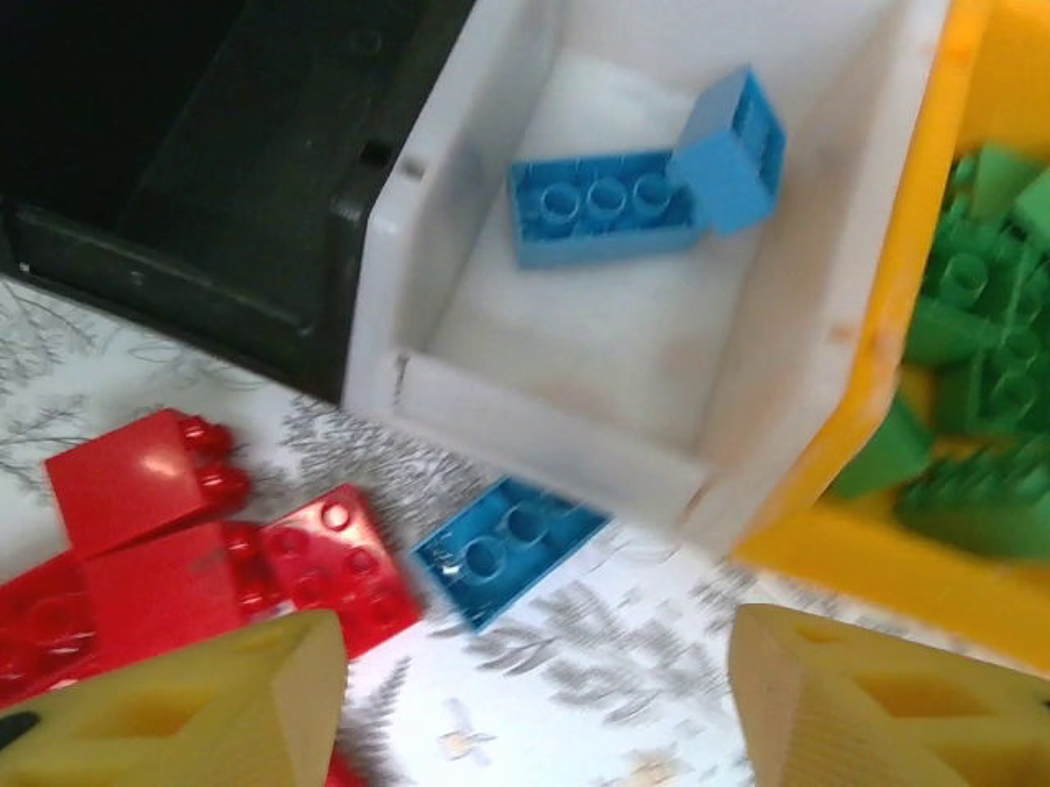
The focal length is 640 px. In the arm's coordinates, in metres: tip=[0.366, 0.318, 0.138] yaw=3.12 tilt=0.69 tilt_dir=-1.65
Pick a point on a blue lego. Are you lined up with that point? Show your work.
Blue lego: pixel (509, 550)
Spot straight below the gripper: (517, 598)
Error right in the picture ≈ -0.002 m
Error up in the picture ≈ 0.014 m
Picture right, in the arm's axes = (cos(yaw), sin(yaw)) = (cos(3.12), sin(3.12)) = (-1.000, 0.022)
Picture up, in the arm's axes = (-sin(yaw), cos(yaw)) = (-0.022, -1.000)
Move = error right * picture right + error up * picture up = -0.002 * (-1.000, 0.022) + 0.014 * (-0.022, -1.000) = (0.002, -0.014) m
New position = tip + move = (0.366, 0.318) + (0.002, -0.014) = (0.368, 0.304) m
Distance to move = sqrt(0.002^2 + (-0.014)^2) = 0.014 m
Lined up (within 0.02 m)? 0.014 < 0.02, so yes
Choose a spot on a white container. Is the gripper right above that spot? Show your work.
White container: pixel (542, 430)
Spot straight below the gripper: (517, 598)
Error right in the picture ≈ 0.007 m
Error up in the picture ≈ 0.046 m
Picture right, in the arm's axes = (cos(yaw), sin(yaw)) = (cos(3.12), sin(3.12)) = (-1.000, 0.022)
Picture up, in the arm's axes = (-sin(yaw), cos(yaw)) = (-0.022, -1.000)
Move = error right * picture right + error up * picture up = 0.007 * (-1.000, 0.022) + 0.046 * (-0.022, -1.000) = (-0.008, -0.046) m
New position = tip + move = (0.366, 0.318) + (-0.008, -0.046) = (0.358, 0.272) m
Distance to move = sqrt((-0.008)^2 + (-0.046)^2) = 0.047 m
Lined up (within 0.02 m)? 0.047 >= 0.02, so no
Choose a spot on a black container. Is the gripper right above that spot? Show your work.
Black container: pixel (246, 181)
Spot straight below the gripper: (517, 598)
Error right in the picture ≈ -0.097 m
Error up in the picture ≈ 0.147 m
Picture right, in the arm's axes = (cos(yaw), sin(yaw)) = (cos(3.12), sin(3.12)) = (-1.000, 0.022)
Picture up, in the arm's axes = (-sin(yaw), cos(yaw)) = (-0.022, -1.000)
Move = error right * picture right + error up * picture up = -0.097 * (-1.000, 0.022) + 0.147 * (-0.022, -1.000) = (0.094, -0.149) m
New position = tip + move = (0.366, 0.318) + (0.094, -0.149) = (0.460, 0.169) m
Distance to move = sqrt(0.094^2 + (-0.149)^2) = 0.176 m
Lined up (within 0.02 m)? 0.176 >= 0.02, so no
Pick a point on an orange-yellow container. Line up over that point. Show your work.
Orange-yellow container: pixel (908, 246)
Spot straight below the gripper: (517, 598)
Error right in the picture ≈ 0.096 m
Error up in the picture ≈ 0.084 m
Picture right, in the arm's axes = (cos(yaw), sin(yaw)) = (cos(3.12), sin(3.12)) = (-1.000, 0.022)
Picture up, in the arm's axes = (-sin(yaw), cos(yaw)) = (-0.022, -1.000)
Move = error right * picture right + error up * picture up = 0.096 * (-1.000, 0.022) + 0.084 * (-0.022, -1.000) = (-0.098, -0.082) m
New position = tip + move = (0.366, 0.318) + (-0.098, -0.082) = (0.268, 0.236) m
Distance to move = sqrt((-0.098)^2 + (-0.082)^2) = 0.128 m
Lined up before moving (within 0.02 m)? 0.128 >= 0.02, so no
